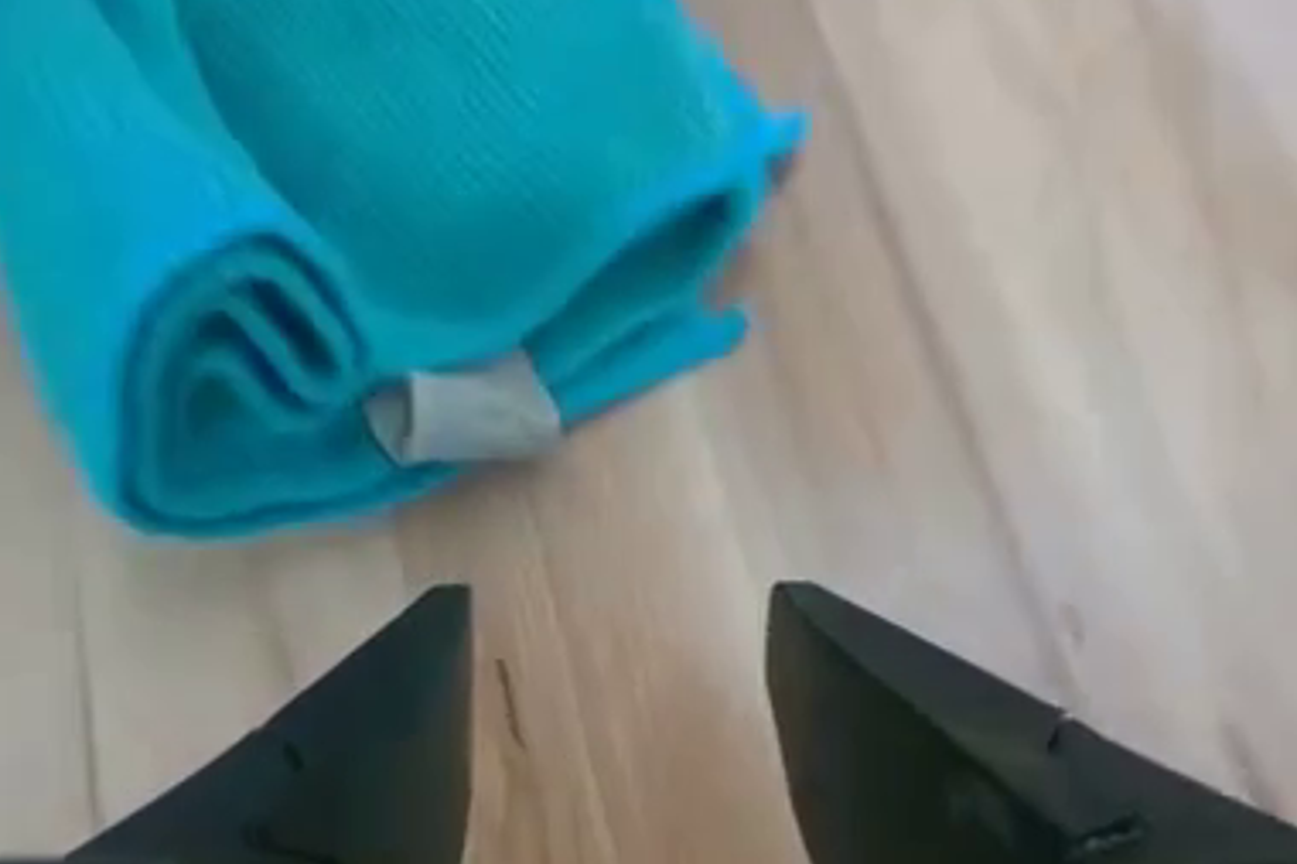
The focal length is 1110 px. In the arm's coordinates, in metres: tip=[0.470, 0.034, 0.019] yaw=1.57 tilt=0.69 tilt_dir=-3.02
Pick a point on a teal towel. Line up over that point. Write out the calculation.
Teal towel: at (363, 138)
Going straight down, the gripper lands at: (627, 666)
Error right in the picture ≈ -0.032 m
Error up in the picture ≈ 0.065 m
Picture right, in the arm's axes = (cos(yaw), sin(yaw)) = (cos(1.57), sin(1.57)) = (0.001, 1.000)
Picture up, in the arm's axes = (-sin(yaw), cos(yaw)) = (-1.000, 0.001)
Move = error right × picture right + error up × picture up = -0.032 × (0.001, 1.000) + 0.065 × (-1.000, 0.001) = (-0.065, -0.032) m
New position = tip + move = (0.470, 0.034) + (-0.065, -0.032) = (0.405, 0.002) m
Length of the move = √((-0.065)² + (-0.032)²) = 0.072 m
Lined up already (within 0.02 m)? 0.072 ≥ 0.02, so no
